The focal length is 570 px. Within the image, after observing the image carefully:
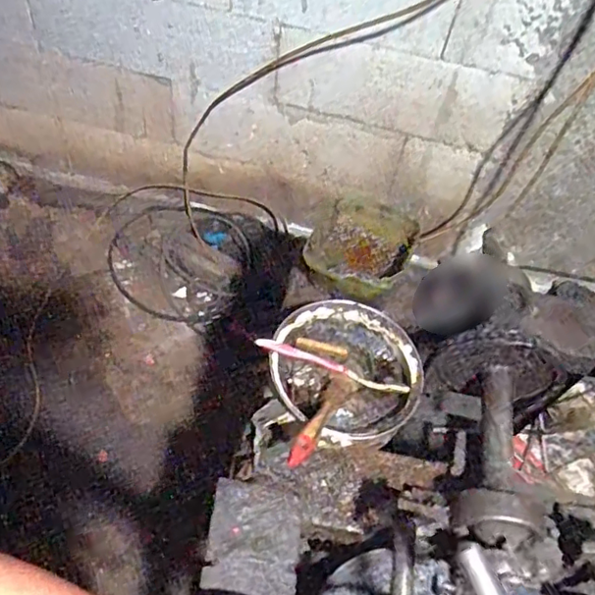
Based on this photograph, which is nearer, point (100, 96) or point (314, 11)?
point (314, 11)

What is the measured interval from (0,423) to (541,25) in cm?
150.6

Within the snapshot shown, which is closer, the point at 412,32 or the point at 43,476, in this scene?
the point at 412,32

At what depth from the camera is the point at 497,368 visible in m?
0.69

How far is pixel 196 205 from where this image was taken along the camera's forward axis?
168.0cm

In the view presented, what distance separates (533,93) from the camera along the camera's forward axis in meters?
1.23

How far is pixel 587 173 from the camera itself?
4.423 feet

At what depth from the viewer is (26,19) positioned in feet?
4.39

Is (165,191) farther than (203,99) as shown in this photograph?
Yes

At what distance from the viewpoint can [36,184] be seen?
68.83 inches

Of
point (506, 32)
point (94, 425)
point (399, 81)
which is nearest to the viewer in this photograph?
point (506, 32)

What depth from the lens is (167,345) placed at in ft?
4.97

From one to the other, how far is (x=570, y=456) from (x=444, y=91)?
0.96 meters

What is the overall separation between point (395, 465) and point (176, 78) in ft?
3.47

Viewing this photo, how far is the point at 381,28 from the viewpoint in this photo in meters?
1.18

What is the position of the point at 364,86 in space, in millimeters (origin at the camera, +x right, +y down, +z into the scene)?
(150, -471, 1280)

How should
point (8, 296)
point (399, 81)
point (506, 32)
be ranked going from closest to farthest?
1. point (506, 32)
2. point (399, 81)
3. point (8, 296)

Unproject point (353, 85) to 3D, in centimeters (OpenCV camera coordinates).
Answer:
(12.6, -47.4, 128.3)

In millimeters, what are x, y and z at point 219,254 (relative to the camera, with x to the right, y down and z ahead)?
(-221, -121, 1618)

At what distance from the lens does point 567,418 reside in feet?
4.95

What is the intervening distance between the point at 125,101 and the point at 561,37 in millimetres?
1018

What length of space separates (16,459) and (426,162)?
1.23 meters

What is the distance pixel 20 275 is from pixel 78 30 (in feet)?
2.28
